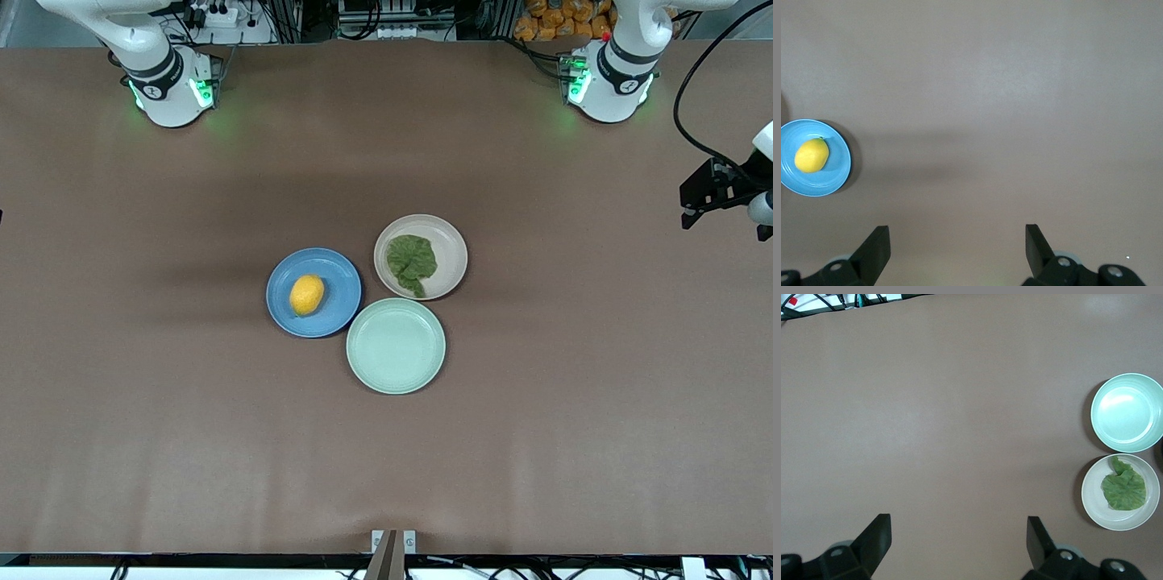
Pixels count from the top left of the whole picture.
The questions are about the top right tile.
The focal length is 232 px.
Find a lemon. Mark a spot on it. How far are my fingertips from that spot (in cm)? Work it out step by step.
Where the fingertips would meet: at (958, 228), depth ≈ 16.4 cm
Lemon: at (811, 156), depth ≈ 53.1 cm
Ahead = object depth - fingertip depth = 53.1 - 16.4 = 36.7 cm
Right of the fingertips ≈ -36.4 cm
Down from the fingertips ≈ -3.2 cm
Straight-line distance = √(ahead² + right² + down²) = √(36.7² + (-36.4)² + (-3.2)²) = 51.8 cm
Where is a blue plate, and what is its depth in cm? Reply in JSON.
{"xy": [838, 174], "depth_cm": 58.8}
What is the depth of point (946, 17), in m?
0.540
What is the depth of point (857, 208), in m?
0.621
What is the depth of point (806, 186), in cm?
59.2
